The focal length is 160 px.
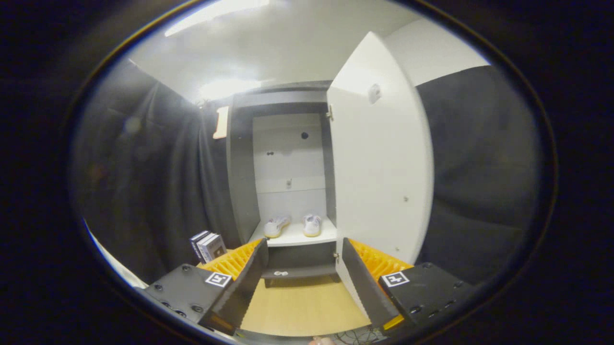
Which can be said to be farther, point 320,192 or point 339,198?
point 320,192

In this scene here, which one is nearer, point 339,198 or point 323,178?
point 339,198

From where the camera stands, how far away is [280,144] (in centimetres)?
75.3

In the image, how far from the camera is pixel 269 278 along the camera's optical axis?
1.621 feet

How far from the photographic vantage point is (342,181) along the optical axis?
458 mm

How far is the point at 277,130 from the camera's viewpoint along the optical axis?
747 mm

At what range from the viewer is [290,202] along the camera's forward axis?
2.545 feet

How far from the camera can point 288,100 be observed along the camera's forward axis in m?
0.590

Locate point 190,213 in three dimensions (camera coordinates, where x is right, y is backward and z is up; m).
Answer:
(-0.747, -0.740, -0.246)

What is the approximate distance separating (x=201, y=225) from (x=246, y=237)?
55.4 centimetres

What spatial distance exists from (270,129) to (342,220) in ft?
1.955

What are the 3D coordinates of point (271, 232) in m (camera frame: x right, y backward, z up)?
(-0.142, -0.519, -0.218)

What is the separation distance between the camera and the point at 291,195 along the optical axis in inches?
30.45

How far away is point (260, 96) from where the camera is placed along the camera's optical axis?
1.855 feet

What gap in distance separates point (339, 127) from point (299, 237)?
45.4 centimetres

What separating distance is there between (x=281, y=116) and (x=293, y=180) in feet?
1.267

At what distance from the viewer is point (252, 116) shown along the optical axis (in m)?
0.706

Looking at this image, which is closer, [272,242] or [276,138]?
[272,242]

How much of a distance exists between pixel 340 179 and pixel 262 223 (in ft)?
1.553

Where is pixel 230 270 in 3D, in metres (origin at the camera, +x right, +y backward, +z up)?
(-0.056, -0.080, -0.074)

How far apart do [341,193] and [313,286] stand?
518mm
